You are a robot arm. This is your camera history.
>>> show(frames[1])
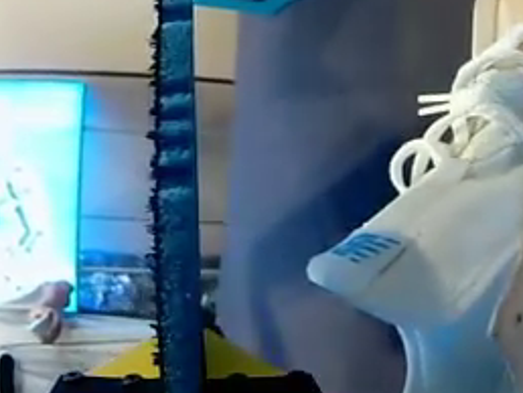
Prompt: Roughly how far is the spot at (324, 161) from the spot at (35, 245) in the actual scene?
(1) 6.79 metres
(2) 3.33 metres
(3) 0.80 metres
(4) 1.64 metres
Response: (4)

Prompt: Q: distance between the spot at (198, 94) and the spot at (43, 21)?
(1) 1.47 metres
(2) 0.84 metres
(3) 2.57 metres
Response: (2)

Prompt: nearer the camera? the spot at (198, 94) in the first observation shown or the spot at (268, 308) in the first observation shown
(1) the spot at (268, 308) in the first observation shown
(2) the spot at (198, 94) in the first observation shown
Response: (1)

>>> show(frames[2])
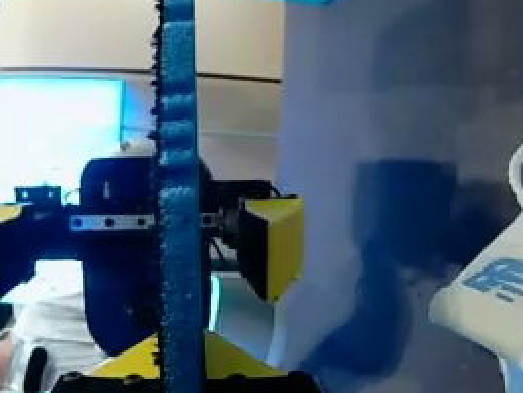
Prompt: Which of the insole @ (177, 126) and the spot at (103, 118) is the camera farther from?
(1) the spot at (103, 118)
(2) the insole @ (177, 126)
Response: (1)

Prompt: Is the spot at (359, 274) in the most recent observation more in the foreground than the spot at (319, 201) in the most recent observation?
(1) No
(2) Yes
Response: (2)

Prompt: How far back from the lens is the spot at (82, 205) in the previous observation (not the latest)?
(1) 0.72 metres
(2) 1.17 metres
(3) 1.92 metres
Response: (3)

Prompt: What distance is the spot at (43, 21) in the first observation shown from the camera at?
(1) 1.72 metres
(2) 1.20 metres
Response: (1)

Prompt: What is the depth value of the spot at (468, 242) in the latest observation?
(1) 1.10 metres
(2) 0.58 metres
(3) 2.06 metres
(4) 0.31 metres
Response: (4)

